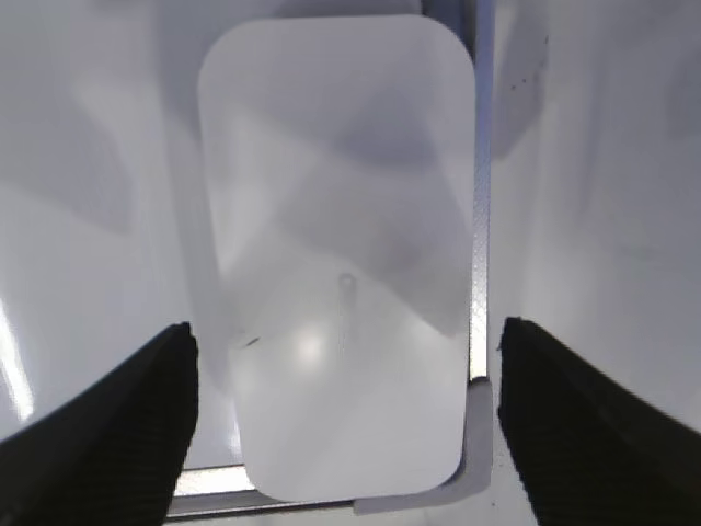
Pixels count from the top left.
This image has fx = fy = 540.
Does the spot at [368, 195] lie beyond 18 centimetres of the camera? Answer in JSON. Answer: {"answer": false}
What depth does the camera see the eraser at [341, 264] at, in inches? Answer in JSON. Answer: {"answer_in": 5.4}
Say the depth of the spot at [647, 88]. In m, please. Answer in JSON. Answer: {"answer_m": 0.161}
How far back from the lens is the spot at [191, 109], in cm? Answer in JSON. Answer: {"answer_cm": 15.2}
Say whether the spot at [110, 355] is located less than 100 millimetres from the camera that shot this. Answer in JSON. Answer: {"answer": false}
